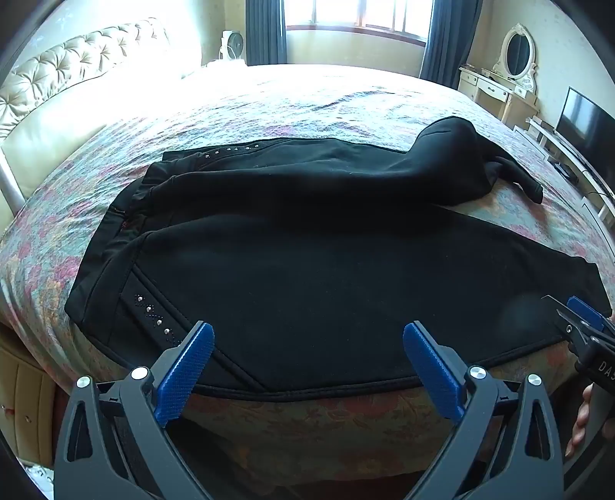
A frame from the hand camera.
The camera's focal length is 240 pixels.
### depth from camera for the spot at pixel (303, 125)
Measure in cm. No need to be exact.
I'd estimate 40 cm.

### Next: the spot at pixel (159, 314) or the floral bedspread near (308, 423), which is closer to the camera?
The floral bedspread near (308, 423) is the nearer one.

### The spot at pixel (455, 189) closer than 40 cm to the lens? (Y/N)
Y.

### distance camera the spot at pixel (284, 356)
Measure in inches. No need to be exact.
I'd estimate 6 in.

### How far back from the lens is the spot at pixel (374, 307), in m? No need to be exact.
It's about 0.18 m away.

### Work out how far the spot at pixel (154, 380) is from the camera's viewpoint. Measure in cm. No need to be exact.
The depth is 6 cm.

